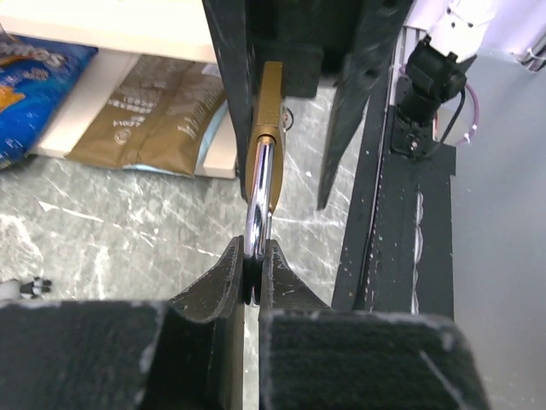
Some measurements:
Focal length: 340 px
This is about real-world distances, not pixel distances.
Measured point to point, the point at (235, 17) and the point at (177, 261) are 349 millimeters apart.
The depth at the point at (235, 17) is 151 millimeters.
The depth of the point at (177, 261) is 442 millimeters.
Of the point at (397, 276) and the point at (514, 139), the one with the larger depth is the point at (514, 139).
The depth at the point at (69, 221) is 459 millimeters.
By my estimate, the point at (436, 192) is 527 millimeters from the camera.
